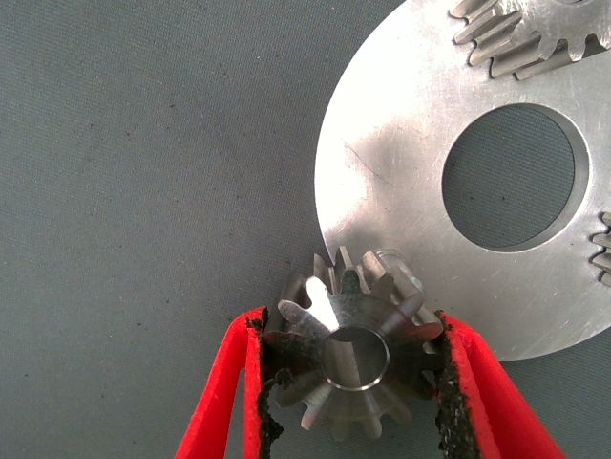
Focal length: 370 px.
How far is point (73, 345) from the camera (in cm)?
15.1
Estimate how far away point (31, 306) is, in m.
0.147
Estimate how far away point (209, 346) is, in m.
0.151
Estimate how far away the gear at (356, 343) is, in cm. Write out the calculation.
Physical span: about 3.8 cm
Opposite edges: (265, 341), (431, 345)
Span in pixels = sqrt((431 - 265)^2 + (345 - 341)^2) = 166 px
Depth = focal length * physical span / span in pixels = 370 * 3.8 / 166 = 8.5 cm
